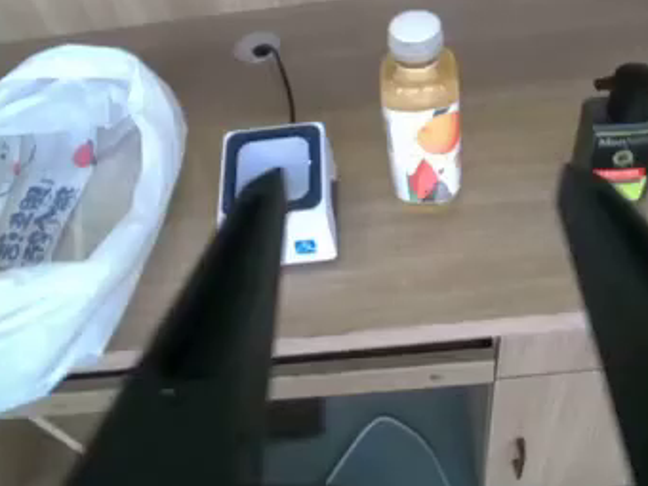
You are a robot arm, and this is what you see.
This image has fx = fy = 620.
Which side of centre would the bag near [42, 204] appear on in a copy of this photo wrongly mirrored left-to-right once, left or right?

Right.

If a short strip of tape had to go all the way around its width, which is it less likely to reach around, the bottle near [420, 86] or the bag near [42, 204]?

The bag.

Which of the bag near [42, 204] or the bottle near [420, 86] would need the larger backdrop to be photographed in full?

The bag.

